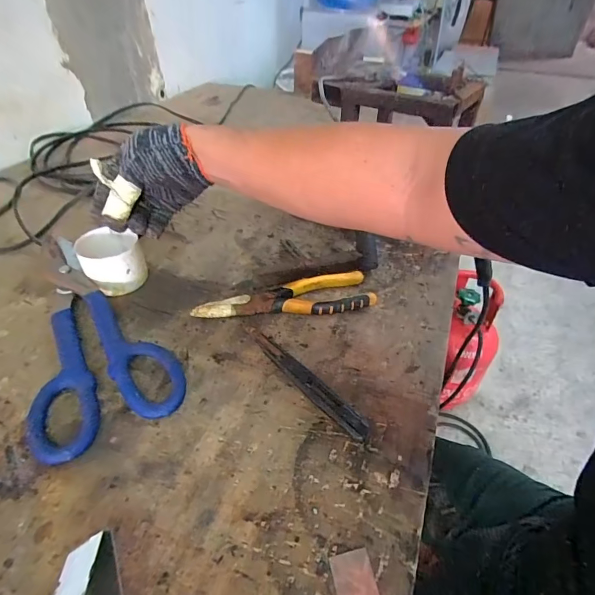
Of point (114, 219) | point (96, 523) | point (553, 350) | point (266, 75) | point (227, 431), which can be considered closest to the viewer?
point (96, 523)

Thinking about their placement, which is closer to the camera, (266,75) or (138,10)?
(138,10)

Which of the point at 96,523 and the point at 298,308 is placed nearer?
the point at 96,523

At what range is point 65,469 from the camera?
29.2cm

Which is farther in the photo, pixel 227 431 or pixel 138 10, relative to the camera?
pixel 138 10

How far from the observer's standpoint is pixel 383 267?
1.581 ft

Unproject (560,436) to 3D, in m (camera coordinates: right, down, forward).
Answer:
(0.784, 0.414, 1.170)

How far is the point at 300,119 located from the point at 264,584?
91.1cm

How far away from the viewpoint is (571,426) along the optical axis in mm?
1193

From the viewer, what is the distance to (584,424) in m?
1.193

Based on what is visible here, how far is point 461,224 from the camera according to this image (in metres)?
0.274

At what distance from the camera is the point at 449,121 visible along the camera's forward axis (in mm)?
499

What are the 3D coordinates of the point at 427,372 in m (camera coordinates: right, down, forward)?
(0.120, 0.069, 0.365)

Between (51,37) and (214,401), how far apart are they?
0.801m

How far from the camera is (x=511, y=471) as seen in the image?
47.8 centimetres

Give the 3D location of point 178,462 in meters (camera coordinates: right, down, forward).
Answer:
(-0.090, 0.125, 0.298)

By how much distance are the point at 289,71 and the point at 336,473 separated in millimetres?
1444

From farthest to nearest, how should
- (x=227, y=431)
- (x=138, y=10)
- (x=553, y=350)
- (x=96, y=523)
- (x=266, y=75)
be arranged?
(x=266, y=75)
(x=553, y=350)
(x=138, y=10)
(x=227, y=431)
(x=96, y=523)

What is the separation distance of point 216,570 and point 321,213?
283 millimetres

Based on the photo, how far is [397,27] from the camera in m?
2.095

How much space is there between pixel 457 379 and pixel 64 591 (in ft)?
3.432

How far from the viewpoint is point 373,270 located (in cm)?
47.6

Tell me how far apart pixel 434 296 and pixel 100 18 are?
901 millimetres
